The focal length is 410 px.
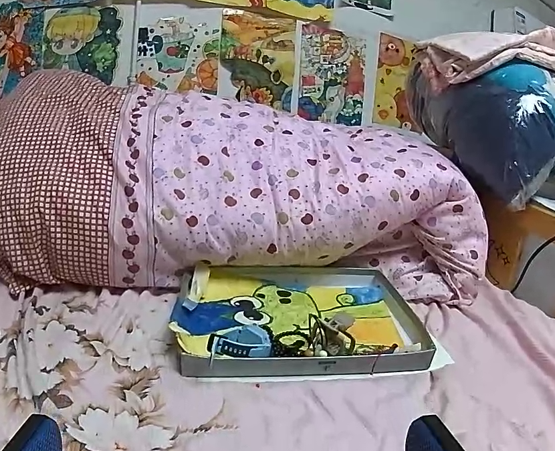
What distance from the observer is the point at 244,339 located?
1.639ft

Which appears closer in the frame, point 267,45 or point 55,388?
point 55,388

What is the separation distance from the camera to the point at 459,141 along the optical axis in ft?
2.674

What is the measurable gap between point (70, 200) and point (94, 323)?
19.4 centimetres

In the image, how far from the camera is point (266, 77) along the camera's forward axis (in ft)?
4.333

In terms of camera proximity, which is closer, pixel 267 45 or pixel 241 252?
pixel 241 252

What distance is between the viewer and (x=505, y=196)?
718 millimetres

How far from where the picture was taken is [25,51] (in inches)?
40.26

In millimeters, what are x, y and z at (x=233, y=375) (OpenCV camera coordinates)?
(-52, 179, 466)

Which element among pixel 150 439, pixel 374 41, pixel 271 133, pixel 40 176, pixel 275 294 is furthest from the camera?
pixel 374 41

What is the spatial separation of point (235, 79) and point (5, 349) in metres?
1.096

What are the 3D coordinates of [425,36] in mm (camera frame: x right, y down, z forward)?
(608, -787, 1474)

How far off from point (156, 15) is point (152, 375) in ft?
3.671

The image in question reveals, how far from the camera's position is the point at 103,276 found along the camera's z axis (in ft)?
1.990

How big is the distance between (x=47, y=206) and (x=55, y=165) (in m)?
0.072

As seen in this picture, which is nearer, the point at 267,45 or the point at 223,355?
the point at 223,355

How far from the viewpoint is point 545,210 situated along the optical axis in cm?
68.7

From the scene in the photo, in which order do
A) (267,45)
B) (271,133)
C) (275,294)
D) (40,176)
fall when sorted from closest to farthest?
1. (40,176)
2. (275,294)
3. (271,133)
4. (267,45)

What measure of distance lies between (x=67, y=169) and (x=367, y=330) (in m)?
0.530

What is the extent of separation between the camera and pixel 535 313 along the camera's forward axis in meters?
0.655

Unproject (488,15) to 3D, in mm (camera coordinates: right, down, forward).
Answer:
(988, -1013, 1550)

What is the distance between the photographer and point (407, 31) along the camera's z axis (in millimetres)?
1441

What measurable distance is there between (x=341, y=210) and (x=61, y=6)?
107.2 centimetres
